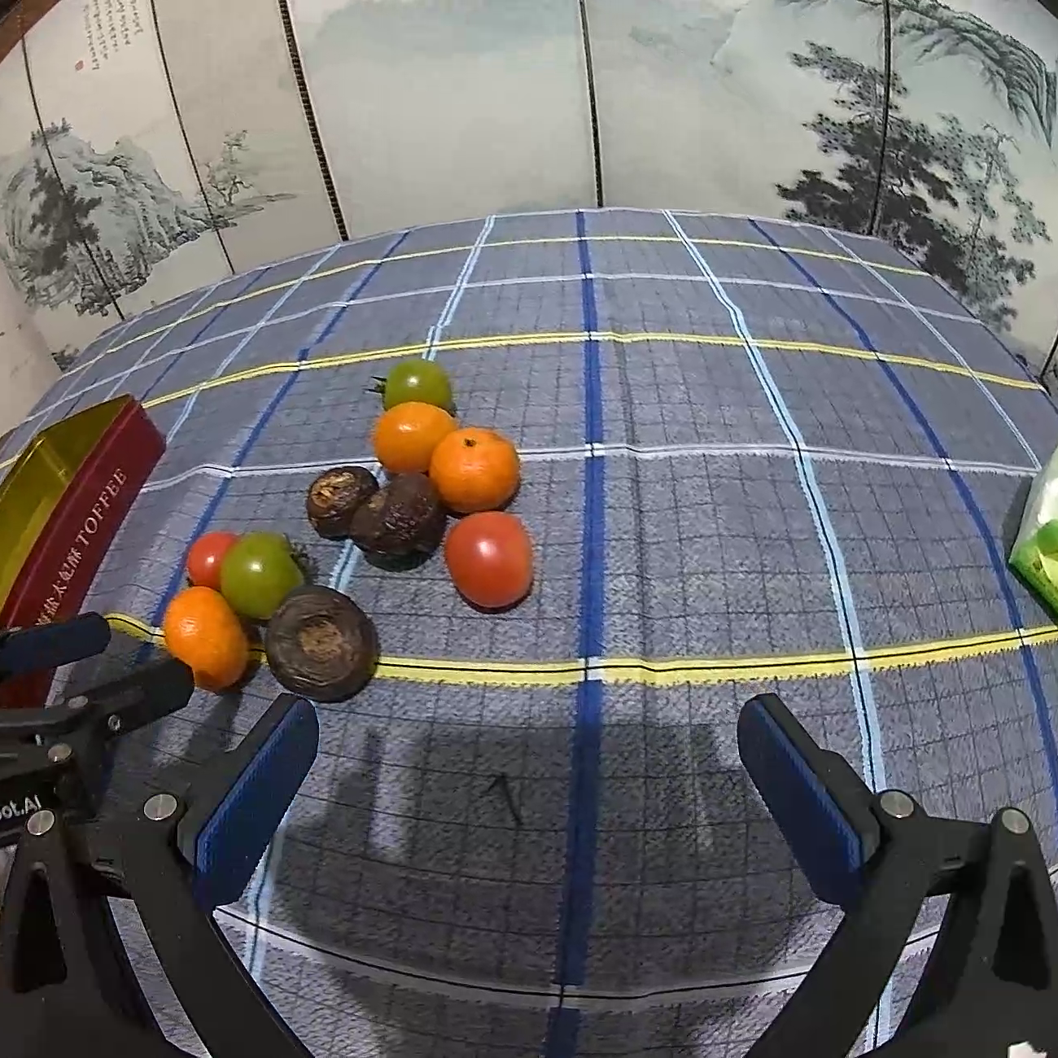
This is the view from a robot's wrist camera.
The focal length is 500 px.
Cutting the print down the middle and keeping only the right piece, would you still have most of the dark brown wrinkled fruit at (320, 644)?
no
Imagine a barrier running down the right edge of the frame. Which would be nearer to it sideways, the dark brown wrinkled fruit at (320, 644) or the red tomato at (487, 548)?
the red tomato
